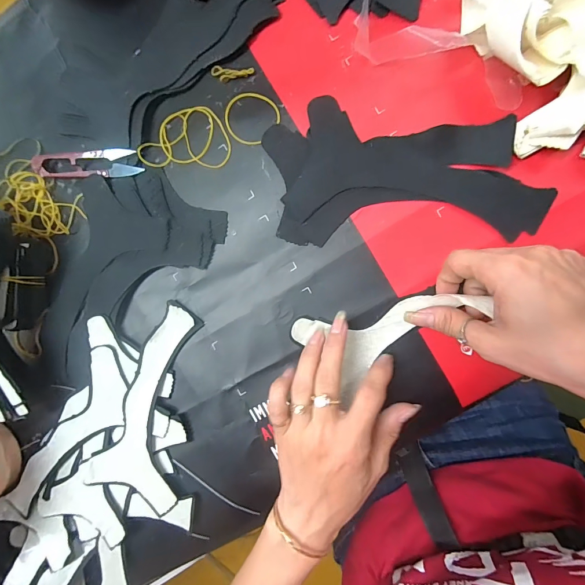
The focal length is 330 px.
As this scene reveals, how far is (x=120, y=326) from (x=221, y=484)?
17.0 centimetres

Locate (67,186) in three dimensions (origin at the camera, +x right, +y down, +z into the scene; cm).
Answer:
(-20.7, -9.7, 30.5)

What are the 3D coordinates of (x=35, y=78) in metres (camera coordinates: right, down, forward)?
(-0.232, -0.193, 0.299)

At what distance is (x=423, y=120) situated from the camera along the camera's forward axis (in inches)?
10.12

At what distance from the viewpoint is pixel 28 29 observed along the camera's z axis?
300 mm

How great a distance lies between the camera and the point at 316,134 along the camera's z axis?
26.8 centimetres

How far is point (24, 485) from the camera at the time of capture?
0.319 m

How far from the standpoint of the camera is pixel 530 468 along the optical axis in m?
0.327

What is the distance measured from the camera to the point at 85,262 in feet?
0.999

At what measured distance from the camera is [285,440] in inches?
9.65

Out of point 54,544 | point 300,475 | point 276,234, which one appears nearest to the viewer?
point 300,475

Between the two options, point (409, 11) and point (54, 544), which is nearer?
point (409, 11)

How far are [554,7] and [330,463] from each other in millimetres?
345

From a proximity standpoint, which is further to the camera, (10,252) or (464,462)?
(464,462)

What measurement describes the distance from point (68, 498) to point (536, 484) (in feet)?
1.460

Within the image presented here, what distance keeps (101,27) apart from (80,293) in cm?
23.6

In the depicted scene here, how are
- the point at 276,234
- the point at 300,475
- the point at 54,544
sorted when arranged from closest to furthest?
the point at 300,475, the point at 276,234, the point at 54,544

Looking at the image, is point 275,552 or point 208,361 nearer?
point 275,552

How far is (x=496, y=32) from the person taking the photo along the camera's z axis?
8.51 inches

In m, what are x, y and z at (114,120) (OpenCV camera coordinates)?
(-0.154, -0.149, 0.287)

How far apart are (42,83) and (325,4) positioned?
25.6 cm

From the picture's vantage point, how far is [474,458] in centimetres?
34.4

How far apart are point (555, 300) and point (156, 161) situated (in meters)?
0.311
